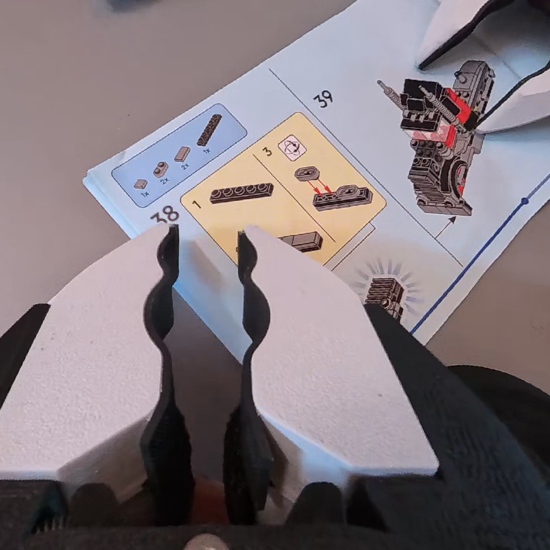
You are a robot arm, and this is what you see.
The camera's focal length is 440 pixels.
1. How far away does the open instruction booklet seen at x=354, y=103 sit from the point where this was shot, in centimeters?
I'd estimate 19.4 cm.
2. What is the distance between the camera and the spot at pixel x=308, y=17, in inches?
It's 7.9 in away.
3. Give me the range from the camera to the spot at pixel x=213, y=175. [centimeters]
It's about 16.2 cm away.
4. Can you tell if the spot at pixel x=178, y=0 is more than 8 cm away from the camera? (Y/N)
Y.
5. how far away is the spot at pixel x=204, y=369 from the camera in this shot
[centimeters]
14.2 cm.
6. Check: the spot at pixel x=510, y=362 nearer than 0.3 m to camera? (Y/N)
Y.
